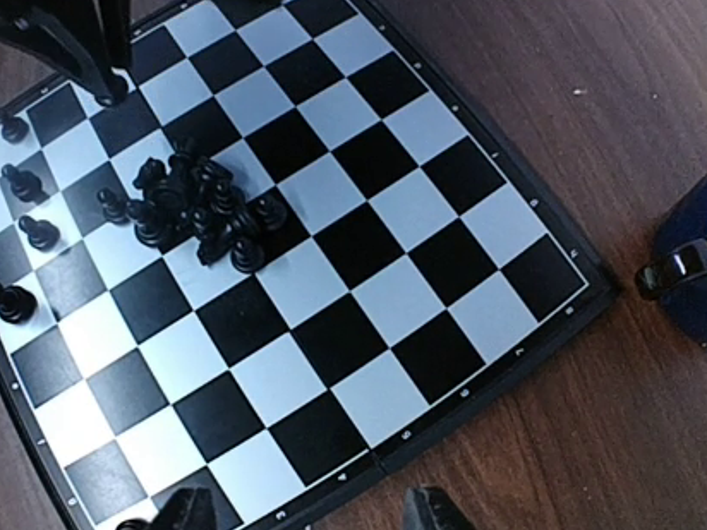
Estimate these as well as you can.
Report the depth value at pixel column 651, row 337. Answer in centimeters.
Roughly 28 centimeters from the viewpoint.
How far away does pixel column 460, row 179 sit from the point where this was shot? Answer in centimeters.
The camera is 28 centimeters from pixel column 460, row 179.
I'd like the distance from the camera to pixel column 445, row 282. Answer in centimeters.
It's 27 centimeters away.
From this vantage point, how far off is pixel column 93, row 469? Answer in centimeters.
I'd say 24 centimeters.
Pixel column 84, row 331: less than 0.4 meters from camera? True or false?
True
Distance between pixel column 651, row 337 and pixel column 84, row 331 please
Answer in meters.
I get 0.28 meters.
